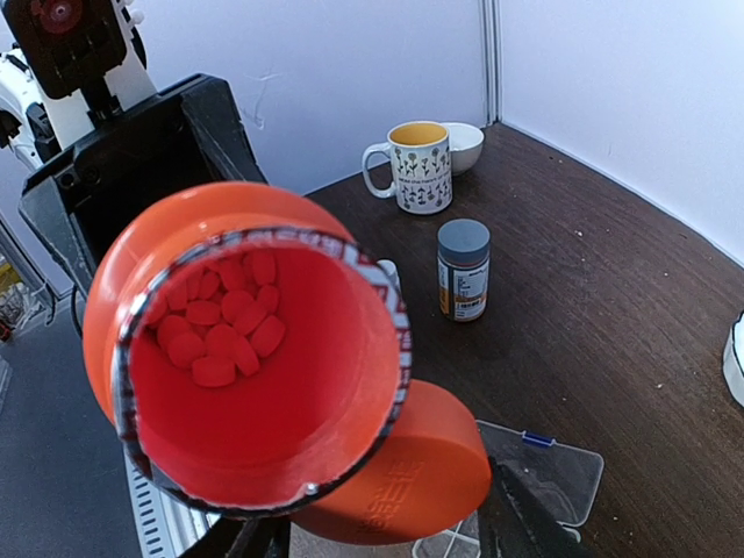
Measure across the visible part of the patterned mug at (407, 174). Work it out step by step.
True span ≈ 13.3 cm
Edge pixels: (407, 123), (407, 210)
Span in the image = 210 − 123 = 87 px
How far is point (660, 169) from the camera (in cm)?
51.5
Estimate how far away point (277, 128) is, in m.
0.643
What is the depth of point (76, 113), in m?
0.124
